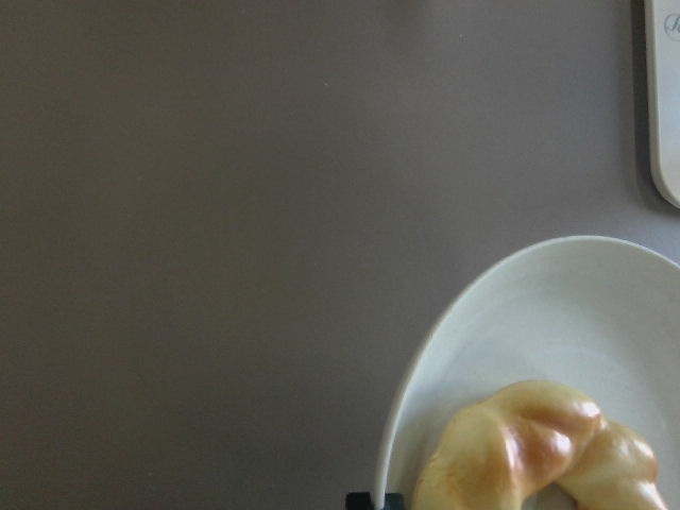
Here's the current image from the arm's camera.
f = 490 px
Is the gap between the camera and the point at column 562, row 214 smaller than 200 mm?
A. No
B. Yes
A.

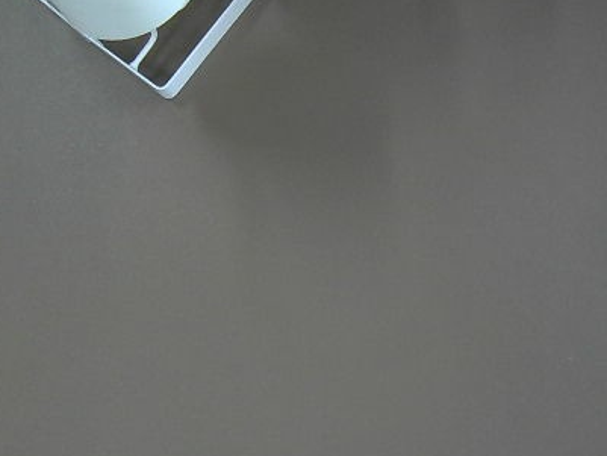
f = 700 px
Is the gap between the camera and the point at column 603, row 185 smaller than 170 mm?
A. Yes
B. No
B.

